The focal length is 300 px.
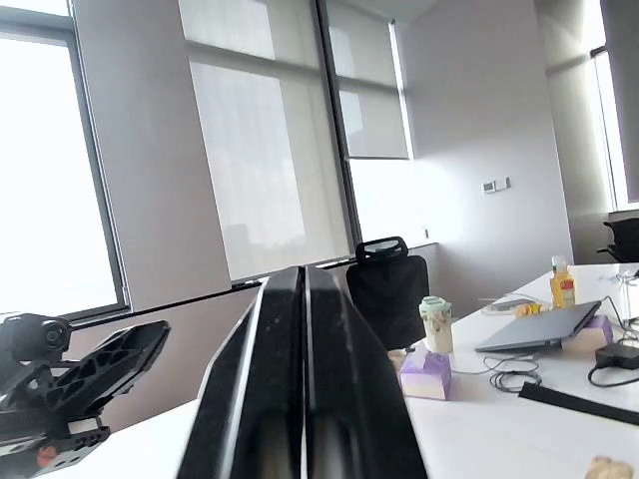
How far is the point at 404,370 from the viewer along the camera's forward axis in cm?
70.8

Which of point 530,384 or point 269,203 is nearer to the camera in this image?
point 530,384

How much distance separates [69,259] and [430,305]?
1451 mm

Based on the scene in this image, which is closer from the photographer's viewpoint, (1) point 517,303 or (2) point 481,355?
(2) point 481,355

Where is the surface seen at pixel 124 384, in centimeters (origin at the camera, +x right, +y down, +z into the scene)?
(-14.5, 9.9, 23.7)

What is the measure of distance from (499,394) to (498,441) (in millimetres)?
161

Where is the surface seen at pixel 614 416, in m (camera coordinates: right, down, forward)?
(0.517, 0.271, 0.505)

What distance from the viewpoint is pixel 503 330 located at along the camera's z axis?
921 mm

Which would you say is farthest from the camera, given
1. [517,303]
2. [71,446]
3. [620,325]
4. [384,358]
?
[517,303]

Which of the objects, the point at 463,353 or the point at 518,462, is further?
the point at 463,353

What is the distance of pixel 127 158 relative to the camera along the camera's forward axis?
1331mm

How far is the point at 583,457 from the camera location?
0.439m

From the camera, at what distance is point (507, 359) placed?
77.5 cm

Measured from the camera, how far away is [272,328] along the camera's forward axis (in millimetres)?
64

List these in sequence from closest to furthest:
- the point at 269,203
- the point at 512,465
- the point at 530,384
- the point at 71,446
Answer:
1. the point at 71,446
2. the point at 512,465
3. the point at 530,384
4. the point at 269,203

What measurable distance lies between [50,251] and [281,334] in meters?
1.623

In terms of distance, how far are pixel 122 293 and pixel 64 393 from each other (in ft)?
4.265

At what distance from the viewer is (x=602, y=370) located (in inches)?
25.50

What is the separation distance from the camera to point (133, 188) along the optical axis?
133.3cm

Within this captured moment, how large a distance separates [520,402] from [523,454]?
158 mm

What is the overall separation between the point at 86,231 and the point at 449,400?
59.55 inches

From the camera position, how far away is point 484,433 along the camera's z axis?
536mm

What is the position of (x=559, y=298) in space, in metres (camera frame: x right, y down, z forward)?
(0.820, 0.138, 1.000)
